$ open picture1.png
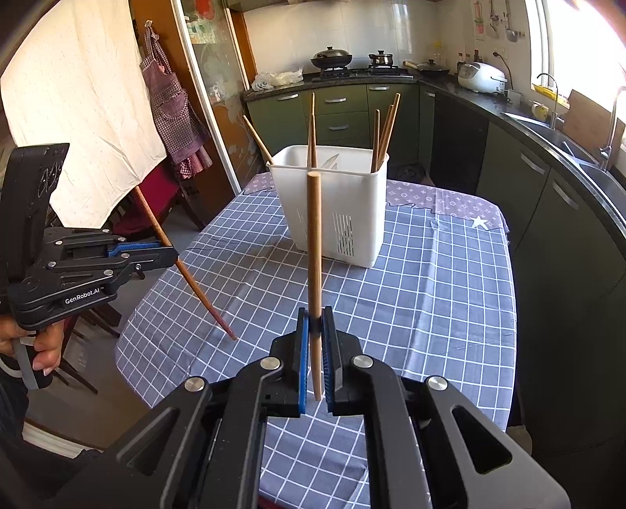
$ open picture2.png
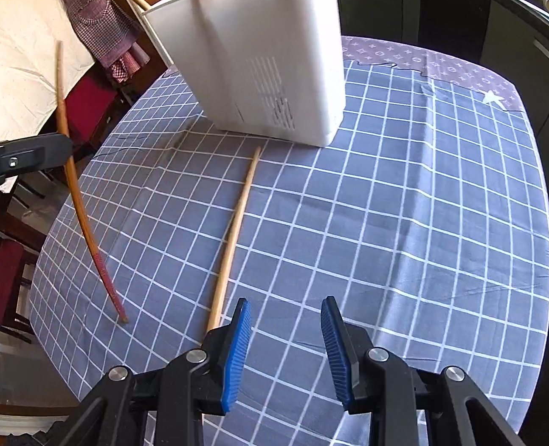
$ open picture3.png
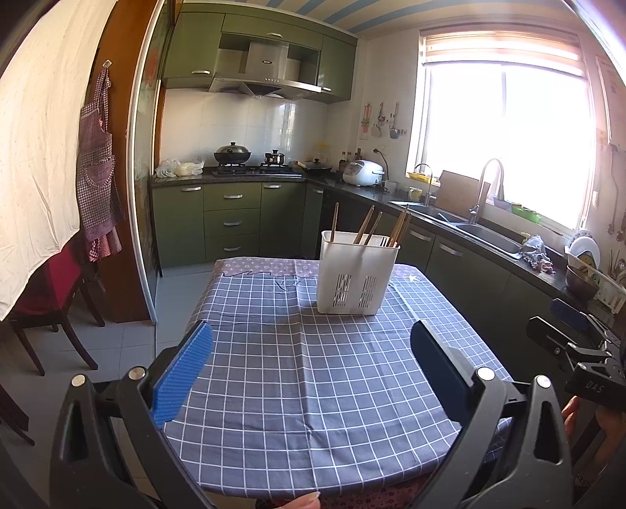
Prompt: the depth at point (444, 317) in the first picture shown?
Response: 27.0 centimeters

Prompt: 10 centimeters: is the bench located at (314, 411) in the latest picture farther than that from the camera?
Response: Yes

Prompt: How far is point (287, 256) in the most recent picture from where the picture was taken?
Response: 225.2 centimeters

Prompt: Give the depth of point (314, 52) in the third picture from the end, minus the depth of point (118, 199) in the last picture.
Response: 59.8 centimeters

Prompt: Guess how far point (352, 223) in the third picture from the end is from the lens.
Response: 28.9 centimeters

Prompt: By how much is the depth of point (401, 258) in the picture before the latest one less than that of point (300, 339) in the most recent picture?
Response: 24.1 centimeters

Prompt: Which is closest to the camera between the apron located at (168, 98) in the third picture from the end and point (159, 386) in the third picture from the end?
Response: Point (159, 386) in the third picture from the end

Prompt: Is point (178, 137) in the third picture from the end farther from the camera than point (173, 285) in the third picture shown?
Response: No

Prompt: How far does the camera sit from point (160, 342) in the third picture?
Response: 113.8 centimeters

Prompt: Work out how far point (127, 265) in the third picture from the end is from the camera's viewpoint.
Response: 13.8 centimeters

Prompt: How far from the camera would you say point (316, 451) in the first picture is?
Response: 19.4 centimeters

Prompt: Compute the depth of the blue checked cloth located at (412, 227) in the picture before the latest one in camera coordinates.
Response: 17.4 centimeters

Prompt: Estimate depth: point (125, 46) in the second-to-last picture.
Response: 87.9 centimeters

